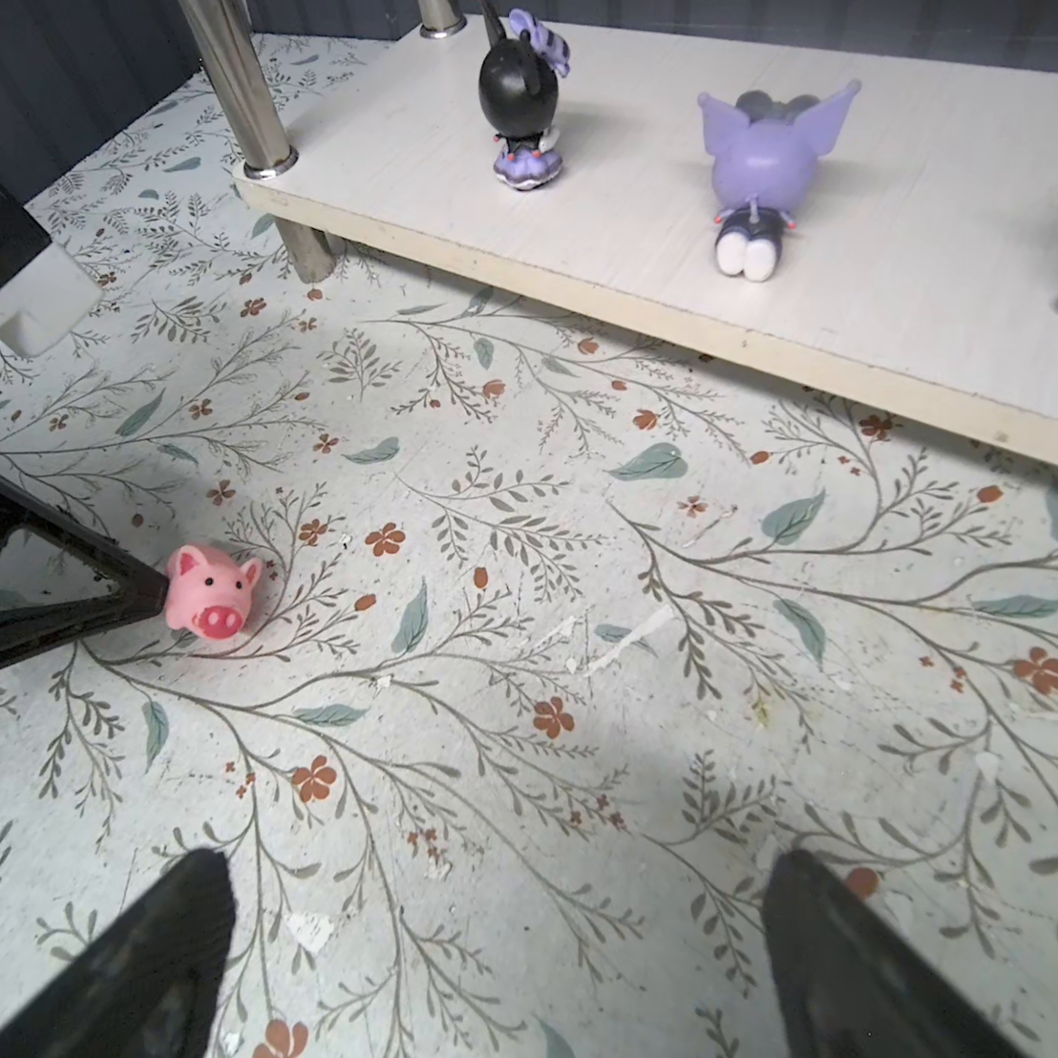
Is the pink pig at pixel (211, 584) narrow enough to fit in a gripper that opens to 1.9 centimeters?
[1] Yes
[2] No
[2] No
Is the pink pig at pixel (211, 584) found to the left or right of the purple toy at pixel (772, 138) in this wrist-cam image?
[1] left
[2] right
[1] left
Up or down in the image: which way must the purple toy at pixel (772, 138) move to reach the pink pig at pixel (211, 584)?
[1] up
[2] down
[2] down
